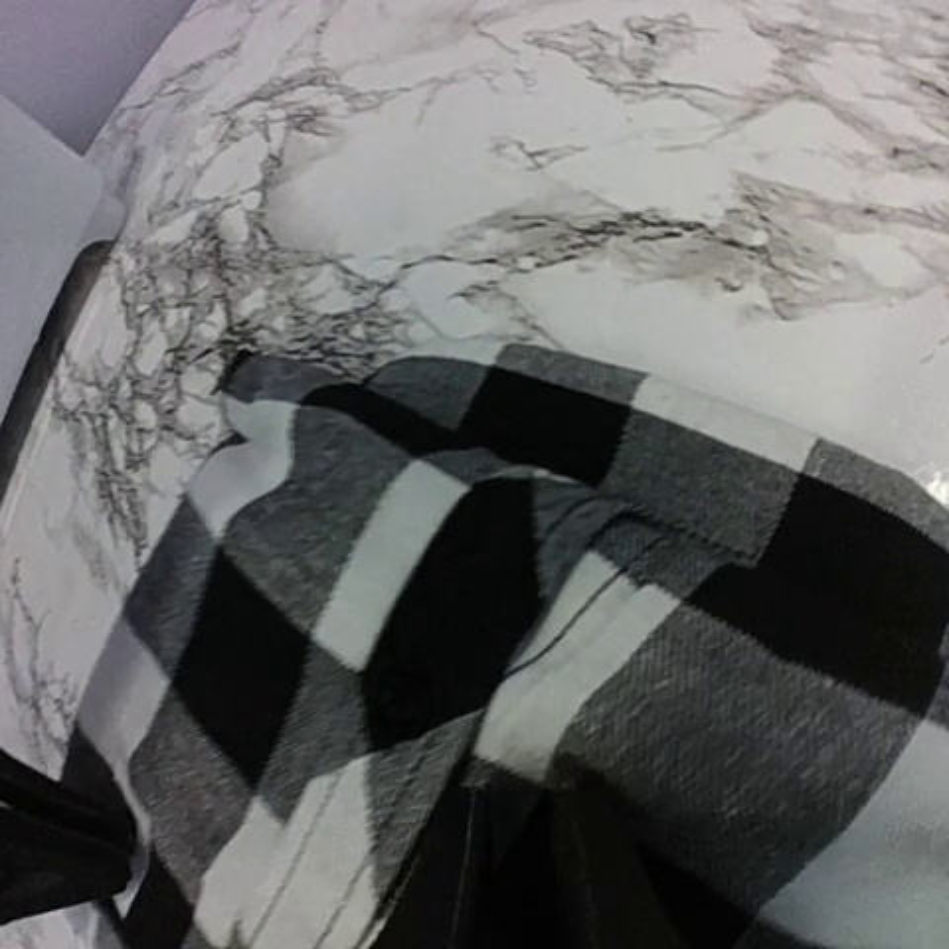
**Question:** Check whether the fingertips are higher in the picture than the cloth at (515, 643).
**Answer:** no

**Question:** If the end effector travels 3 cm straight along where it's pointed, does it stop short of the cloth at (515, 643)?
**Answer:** no

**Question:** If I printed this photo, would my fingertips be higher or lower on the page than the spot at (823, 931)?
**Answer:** higher

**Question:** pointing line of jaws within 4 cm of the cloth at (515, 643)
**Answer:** yes

